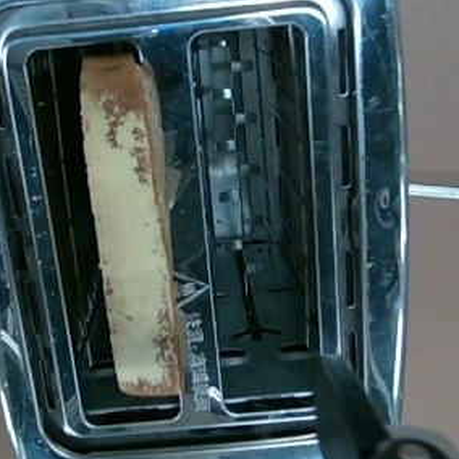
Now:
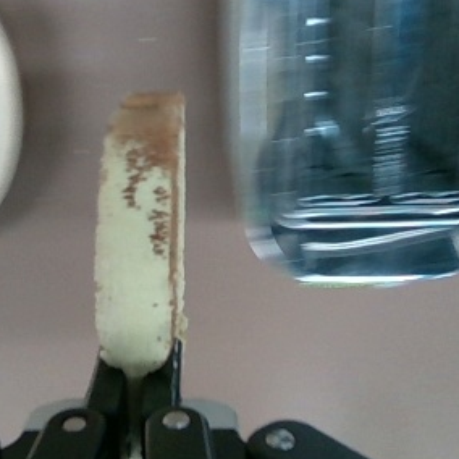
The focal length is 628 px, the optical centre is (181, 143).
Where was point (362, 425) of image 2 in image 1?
out of view
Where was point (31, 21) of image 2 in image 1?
out of view
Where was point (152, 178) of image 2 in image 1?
moved
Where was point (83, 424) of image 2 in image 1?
on the gripper
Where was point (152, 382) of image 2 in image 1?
on the gripper
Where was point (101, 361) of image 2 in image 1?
on the gripper
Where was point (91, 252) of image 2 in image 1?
out of view
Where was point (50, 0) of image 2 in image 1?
out of view
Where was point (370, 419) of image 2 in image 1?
out of view
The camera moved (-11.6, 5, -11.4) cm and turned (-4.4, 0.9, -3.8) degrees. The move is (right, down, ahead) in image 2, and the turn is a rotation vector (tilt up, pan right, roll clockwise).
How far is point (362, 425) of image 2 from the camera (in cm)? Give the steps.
Match in image 1: out of view, so can't triangulate
Depth by eye ~ 61.8 cm
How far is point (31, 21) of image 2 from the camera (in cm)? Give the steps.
Match in image 1: out of view, so can't triangulate
Depth by eye ~ 49.8 cm
